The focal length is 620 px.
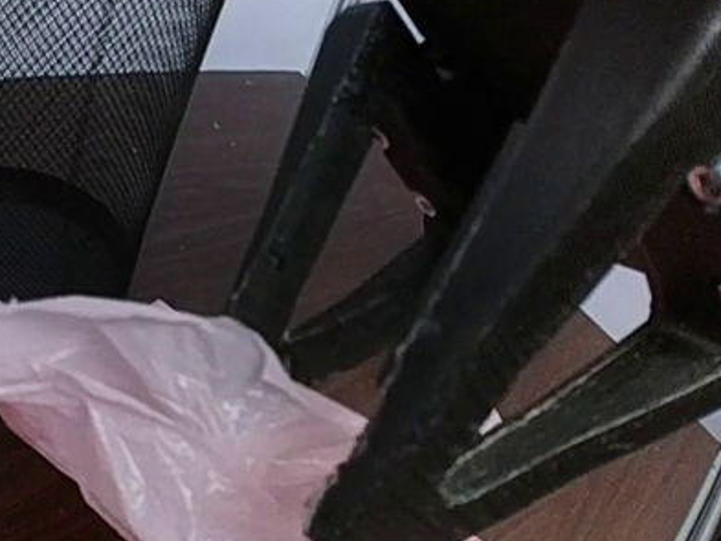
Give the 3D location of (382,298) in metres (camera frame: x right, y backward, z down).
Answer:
(0.004, -0.125, 0.006)

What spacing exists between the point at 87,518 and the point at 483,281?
0.915 ft

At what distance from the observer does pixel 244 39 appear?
743 mm

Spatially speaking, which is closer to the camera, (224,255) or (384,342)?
(384,342)

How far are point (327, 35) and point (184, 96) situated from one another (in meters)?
0.19

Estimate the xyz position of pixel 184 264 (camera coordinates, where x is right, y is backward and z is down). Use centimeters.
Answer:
(-12.9, -44.0, -0.4)

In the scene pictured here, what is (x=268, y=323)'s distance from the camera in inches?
4.33

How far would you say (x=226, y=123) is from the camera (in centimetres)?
63.2

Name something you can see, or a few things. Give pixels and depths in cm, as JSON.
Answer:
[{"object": "bin", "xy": [13, 55], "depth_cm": 19.5}]

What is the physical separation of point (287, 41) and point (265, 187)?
32.9 centimetres

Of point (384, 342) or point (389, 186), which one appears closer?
point (384, 342)

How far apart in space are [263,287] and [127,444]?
36mm

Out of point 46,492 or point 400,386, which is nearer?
point 400,386

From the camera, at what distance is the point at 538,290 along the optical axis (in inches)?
2.35

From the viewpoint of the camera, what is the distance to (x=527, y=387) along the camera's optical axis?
19.51 inches

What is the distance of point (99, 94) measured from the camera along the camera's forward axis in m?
0.24

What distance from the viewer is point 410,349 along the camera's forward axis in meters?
0.07

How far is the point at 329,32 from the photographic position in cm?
12.0
